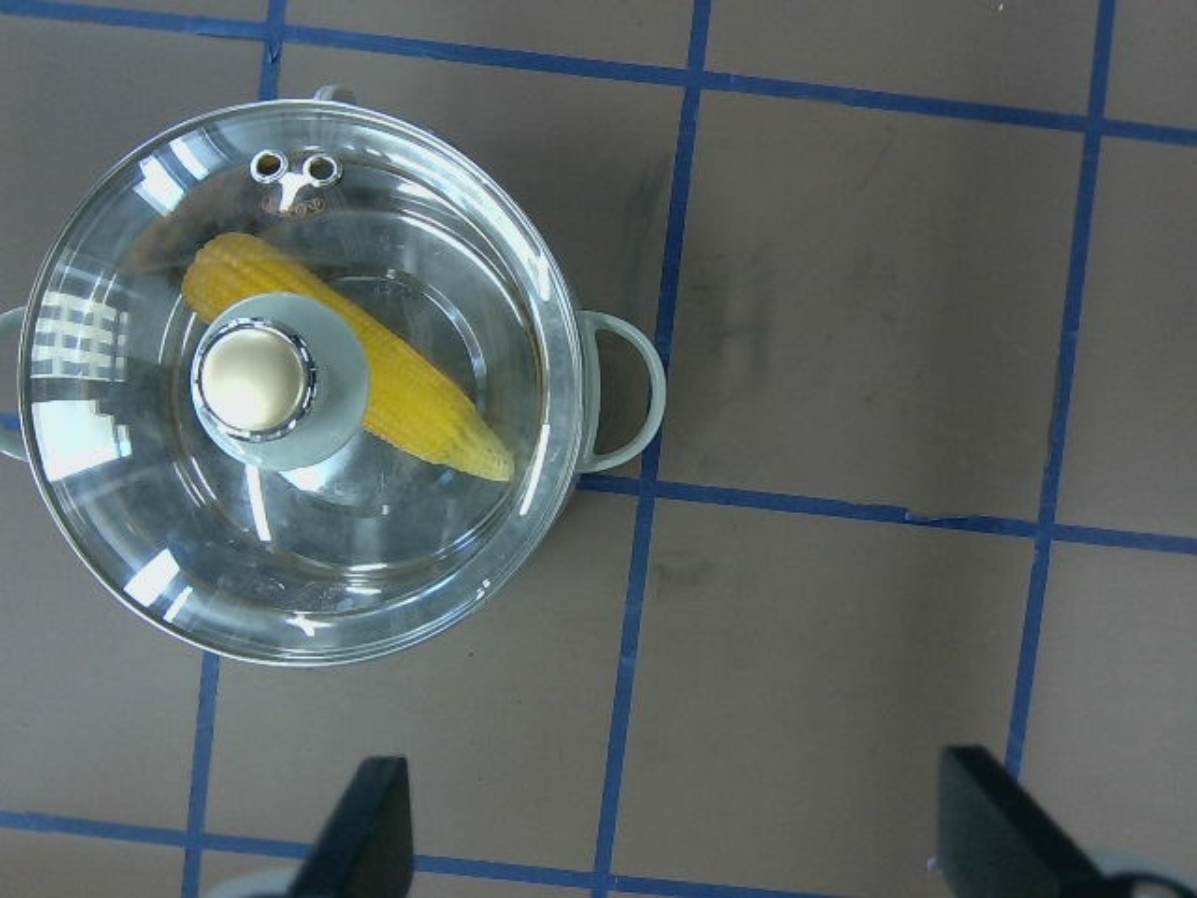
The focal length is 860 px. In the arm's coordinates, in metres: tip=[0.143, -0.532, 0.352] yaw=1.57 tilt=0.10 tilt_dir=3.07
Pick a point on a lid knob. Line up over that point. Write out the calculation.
Lid knob: at (255, 384)
Where the gripper would land: (621, 555)
Error right in the image ≈ -0.133 m
Error up in the image ≈ 0.086 m
Image right, in the arm's axes = (cos(yaw), sin(yaw)) = (cos(1.57), sin(1.57)) = (0.001, 1.000)
Image up, in the arm's axes = (-sin(yaw), cos(yaw)) = (-1.000, 0.001)
Move = error right * image right + error up * image up = -0.133 * (0.001, 1.000) + 0.086 * (-1.000, 0.001) = (-0.086, -0.133) m
New position = tip + move = (0.143, -0.532) + (-0.086, -0.133) = (0.057, -0.665) m
Distance to move = sqrt((-0.086)^2 + (-0.133)^2) = 0.158 m
Lined up already (within 0.02 m)? 0.158 >= 0.02, so no
